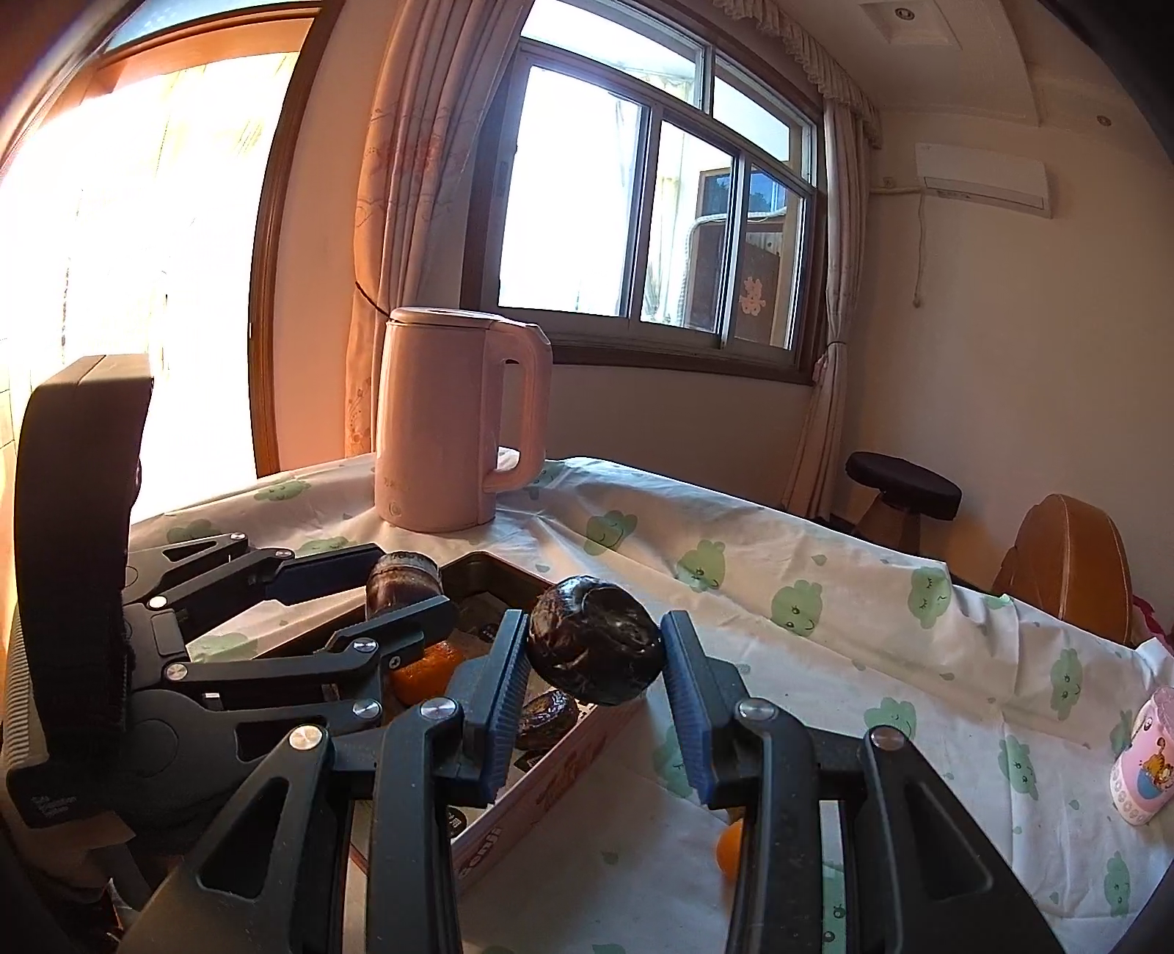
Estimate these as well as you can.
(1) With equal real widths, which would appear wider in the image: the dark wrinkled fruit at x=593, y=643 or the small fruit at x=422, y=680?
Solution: The dark wrinkled fruit.
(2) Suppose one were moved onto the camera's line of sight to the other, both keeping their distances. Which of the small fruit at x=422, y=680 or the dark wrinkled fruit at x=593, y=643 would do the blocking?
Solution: The dark wrinkled fruit.
